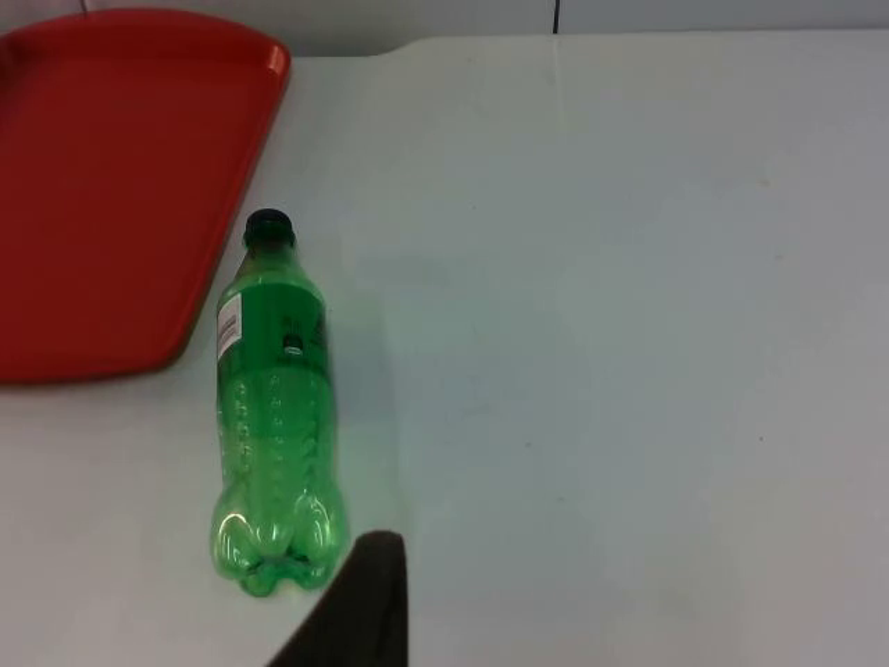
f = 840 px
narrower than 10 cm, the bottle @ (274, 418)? yes
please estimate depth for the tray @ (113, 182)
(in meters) roughly 0.601 m
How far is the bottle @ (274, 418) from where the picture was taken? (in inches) roughly 15.9 in
